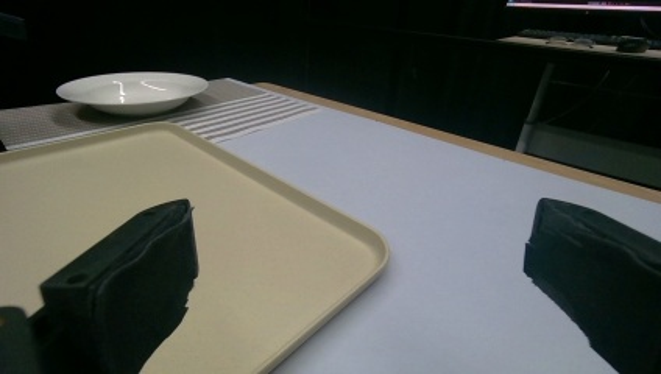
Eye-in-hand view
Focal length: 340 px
Input: Tell me whether the point at (x=547, y=39) is closer to the camera than the point at (x=228, y=337).
Output: no
Input: how far away is the tray seen at (x=117, y=187) from the camera in this shot
Round it. Reply in plain English.
Output: 32 cm, roughly.
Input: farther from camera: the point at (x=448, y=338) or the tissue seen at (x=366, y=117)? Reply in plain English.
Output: No tissue in view, so I can't say.
Input: Point to a plate, then give the depth in centimetres.
Output: (x=131, y=89), 57 cm
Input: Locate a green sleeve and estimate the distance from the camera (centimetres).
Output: I don't see any green sleeve in this image.
